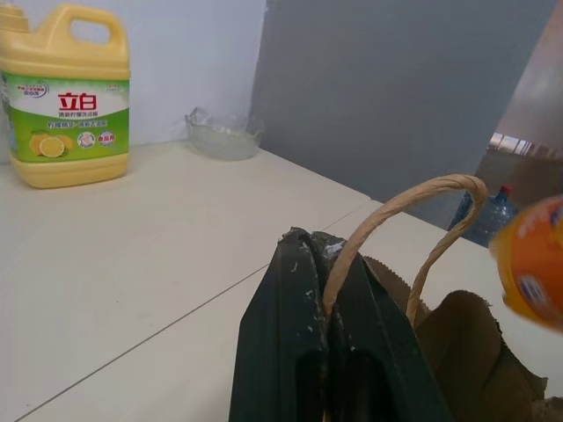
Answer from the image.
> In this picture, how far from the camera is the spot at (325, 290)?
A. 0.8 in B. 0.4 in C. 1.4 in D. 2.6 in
D
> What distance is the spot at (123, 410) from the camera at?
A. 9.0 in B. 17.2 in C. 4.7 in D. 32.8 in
A
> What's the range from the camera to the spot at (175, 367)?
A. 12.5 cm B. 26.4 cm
B
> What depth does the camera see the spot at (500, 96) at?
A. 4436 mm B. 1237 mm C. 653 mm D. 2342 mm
C
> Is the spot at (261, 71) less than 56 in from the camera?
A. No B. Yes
B
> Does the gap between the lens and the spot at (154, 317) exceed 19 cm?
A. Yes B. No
A
